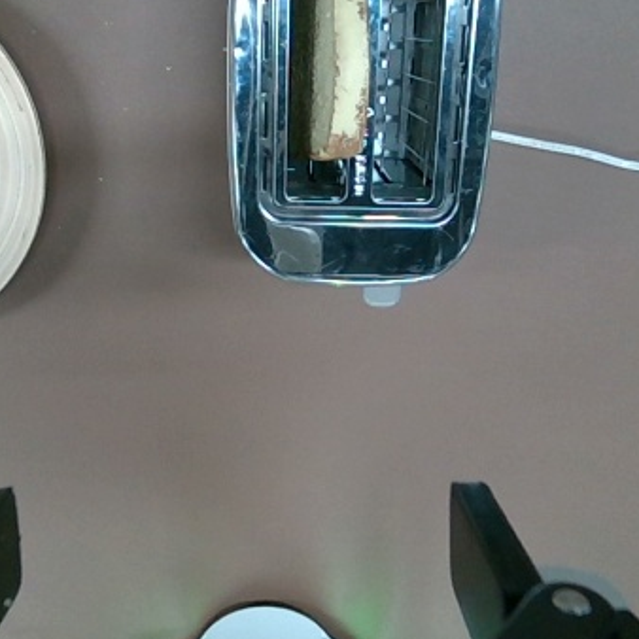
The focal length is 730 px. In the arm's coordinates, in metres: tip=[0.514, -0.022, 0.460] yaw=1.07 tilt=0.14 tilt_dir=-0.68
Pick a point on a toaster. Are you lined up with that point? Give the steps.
Toaster: pixel (367, 70)
Going straight down, the gripper lands at: (272, 210)
Offset right in the picture ≈ 0.051 m
Offset up in the picture ≈ 0.084 m
Picture right, in the arm's axes = (cos(yaw), sin(yaw)) = (cos(1.07), sin(1.07)) = (0.480, 0.877)
Picture up, in the arm's axes = (-sin(yaw), cos(yaw)) = (-0.877, 0.480)
Move = offset right × picture right + offset up × picture up = 0.051 × (0.480, 0.877) + 0.084 × (-0.877, 0.480) = (-0.049, 0.085) m
New position = tip + move = (0.514, -0.022) + (-0.049, 0.085) = (0.465, 0.063) m
Distance to move = √((-0.049)² + 0.085²) = 0.098 m
Lined up (within 0.02 m)? 0.098 ≥ 0.02, so no
